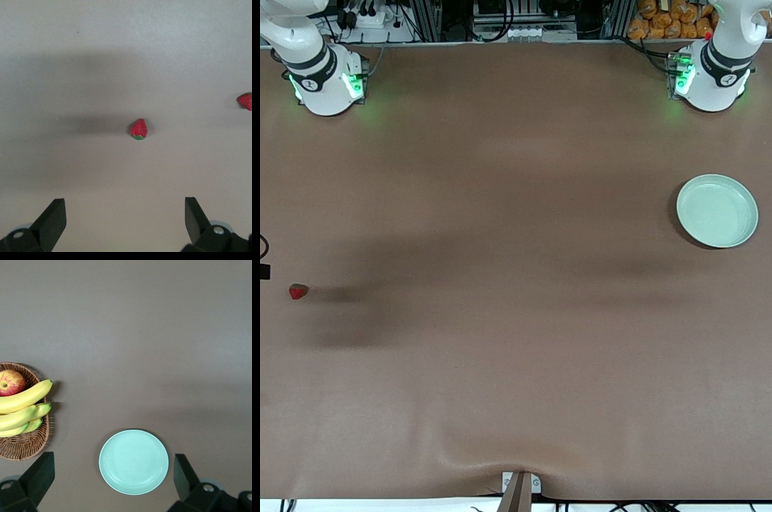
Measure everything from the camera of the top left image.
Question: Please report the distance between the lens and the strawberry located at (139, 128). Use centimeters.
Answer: 35.5

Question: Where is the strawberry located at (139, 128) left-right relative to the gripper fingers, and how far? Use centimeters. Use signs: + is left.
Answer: -1.4

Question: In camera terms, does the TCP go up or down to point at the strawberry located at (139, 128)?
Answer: up

